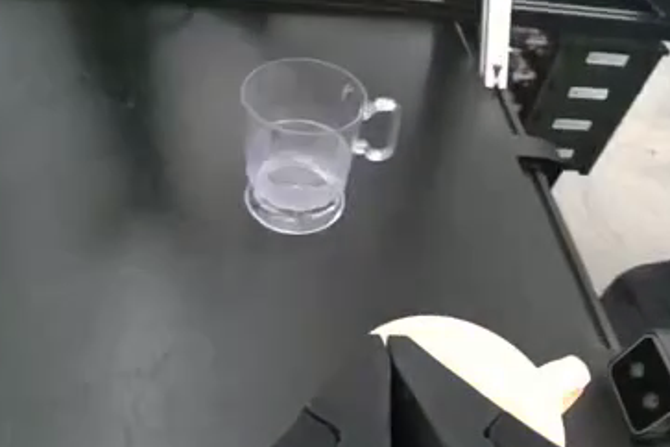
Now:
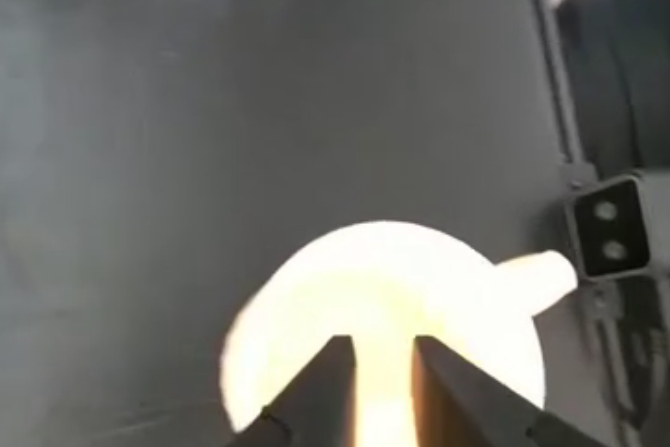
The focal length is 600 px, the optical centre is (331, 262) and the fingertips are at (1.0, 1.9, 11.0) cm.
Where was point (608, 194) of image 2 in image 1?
[634, 355]
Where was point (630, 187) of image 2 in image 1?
[649, 344]
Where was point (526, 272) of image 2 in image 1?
[557, 370]
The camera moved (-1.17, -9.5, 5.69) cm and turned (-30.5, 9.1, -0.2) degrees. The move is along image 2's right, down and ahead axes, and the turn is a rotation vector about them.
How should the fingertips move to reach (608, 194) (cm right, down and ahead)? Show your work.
In image 1: (634, 355)
Lens distortion: small
With the camera's turn undone = (634, 355) rotated by (30.5, -9.1, 0.2) degrees = (535, 28)
Parallax in y = 28 − 194 = -166 px
Pixels from centre = 28 − 262 = -234 px
Depth = (focal length × move down − pixels from centre × move ahead) / parallax = (600 × (-9.5) − (-234) × 5.69) / (-166) = (-5700 − (-1331.46)) / (-166) = -4368.54 / (-166) = 26.3 cm
Right of the camera = (x − centre x) × depth / focal length = (608 − 331) × 26.3 / 600 = 12.1 cm
Down from the camera = (y − centre y) × depth / focal length = (194 − 262) × 26.3 / 600 = -3.0 cm
From the fingertips = (right, down, depth) − fingertips = (12.1, -3.0, 26.3) − (1.0, 1.9, 11.0) = (11.1, -4.9, 15.3) cm
Is that point where the fingertips would close? no
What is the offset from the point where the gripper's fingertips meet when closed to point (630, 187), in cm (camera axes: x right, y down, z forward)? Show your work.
In image 1: (649, 344)
Lens distortion: small
With the camera's turn undone = (649, 344) rotated by (30.5, -9.1, 0.2) degrees = (552, 17)
Parallax in y = 17 − 187 = -170 px
Pixels from centre = 17 − 262 = -245 px
Depth = (focal length × move down − pixels from centre × move ahead) / parallax = (600 × (-9.5) − (-245) × 5.69) / (-170) = (-5700 − (-1394.05)) / (-170) = -4305.95 / (-170) = 25.3 cm
Right of the camera = (x − centre x) × depth / focal length = (630 − 331) × 25.3 / 600 = 12.6 cm
Down from the camera = (y − centre y) × depth / focal length = (187 − 262) × 25.3 / 600 = -3.2 cm
From the fingertips = (right, down, depth) − fingertips = (12.6, -3.2, 25.3) − (1.0, 1.9, 11.0) = (11.6, -5.1, 14.3) cm
Is that point where the fingertips would close? no
